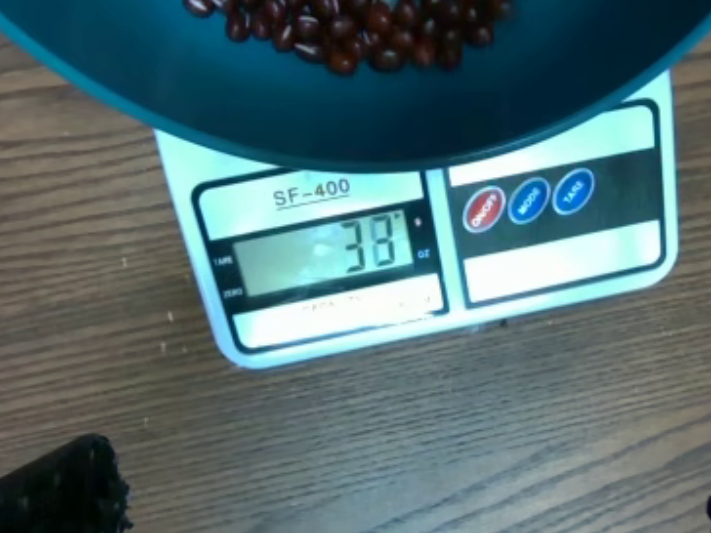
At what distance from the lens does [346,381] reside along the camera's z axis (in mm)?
225

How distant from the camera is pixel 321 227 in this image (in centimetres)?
19.4

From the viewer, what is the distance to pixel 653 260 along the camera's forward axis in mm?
198

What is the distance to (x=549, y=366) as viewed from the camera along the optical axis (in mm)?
222

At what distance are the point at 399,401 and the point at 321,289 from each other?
5.4cm

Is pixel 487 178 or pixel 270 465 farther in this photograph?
pixel 270 465

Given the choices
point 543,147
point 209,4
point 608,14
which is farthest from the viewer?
point 543,147

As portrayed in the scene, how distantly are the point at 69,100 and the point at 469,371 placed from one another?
15.7 centimetres

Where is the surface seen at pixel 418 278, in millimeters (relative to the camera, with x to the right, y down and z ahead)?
(21, 4, 200)

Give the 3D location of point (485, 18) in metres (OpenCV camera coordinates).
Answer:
(0.033, -0.063, 0.158)

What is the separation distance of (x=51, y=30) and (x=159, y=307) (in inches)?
4.81

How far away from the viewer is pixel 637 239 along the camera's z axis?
0.196 metres

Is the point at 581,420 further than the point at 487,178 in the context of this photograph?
Yes

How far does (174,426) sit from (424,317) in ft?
0.314

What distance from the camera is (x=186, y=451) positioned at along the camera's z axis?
23.1cm

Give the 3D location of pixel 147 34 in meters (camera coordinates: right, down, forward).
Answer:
(-0.043, -0.049, 0.138)

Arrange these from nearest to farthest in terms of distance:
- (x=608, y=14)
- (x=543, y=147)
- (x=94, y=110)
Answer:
(x=608, y=14) → (x=543, y=147) → (x=94, y=110)

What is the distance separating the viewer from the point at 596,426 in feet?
0.744

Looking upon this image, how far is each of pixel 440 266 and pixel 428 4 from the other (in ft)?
0.256

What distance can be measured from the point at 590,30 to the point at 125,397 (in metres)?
0.186

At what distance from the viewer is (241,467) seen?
0.232m

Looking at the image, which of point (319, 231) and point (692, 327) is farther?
point (692, 327)

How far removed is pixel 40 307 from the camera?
22.0cm
